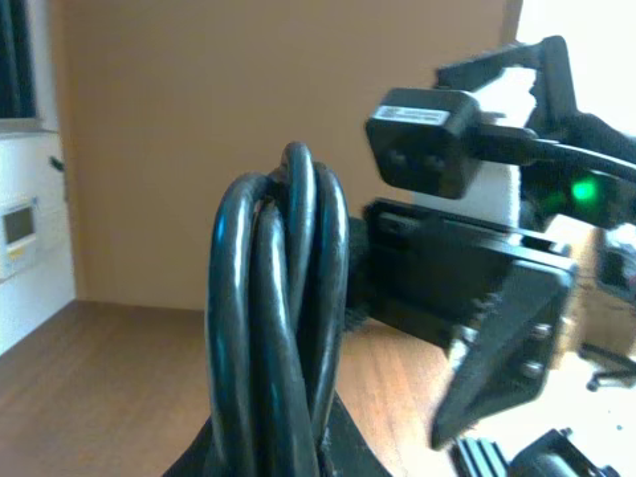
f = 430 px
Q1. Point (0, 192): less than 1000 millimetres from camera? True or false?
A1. True

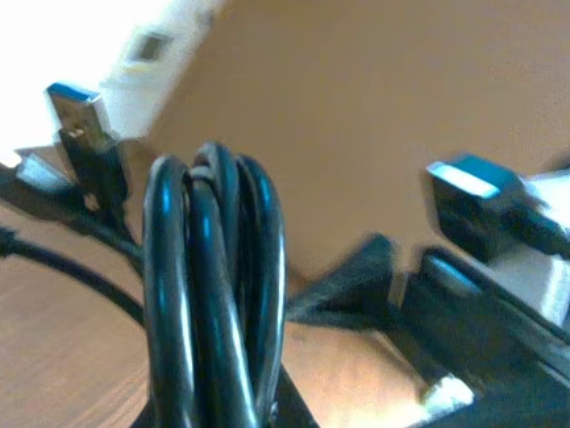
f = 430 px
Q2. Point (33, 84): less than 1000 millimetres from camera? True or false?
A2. True

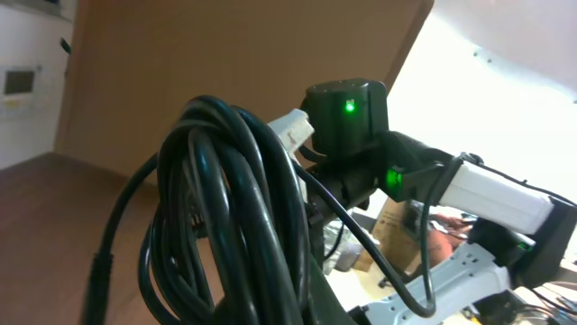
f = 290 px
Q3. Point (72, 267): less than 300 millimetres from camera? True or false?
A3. False

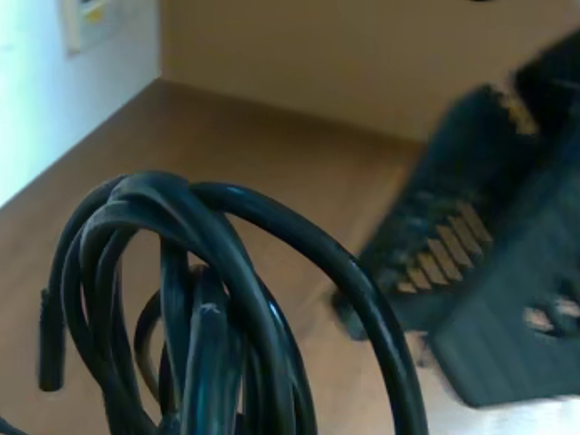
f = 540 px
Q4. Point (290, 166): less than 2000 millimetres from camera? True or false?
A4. True

